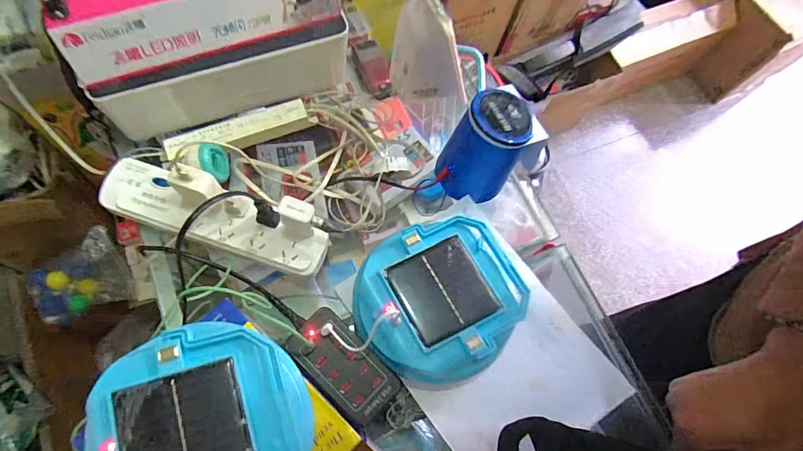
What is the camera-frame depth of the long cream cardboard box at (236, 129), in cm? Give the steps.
Opposite edges: (165, 155), (307, 111)
True size parallel to the image plane ≈ 19.4 cm
Size in the image = √((307 − 165)² + (155 − 111)²) = 149 px
Focal length ≈ 410 px
Distance = focal length × true size ÷ size in the image = 410 × 19.4 ÷ 149 = 53.4 cm
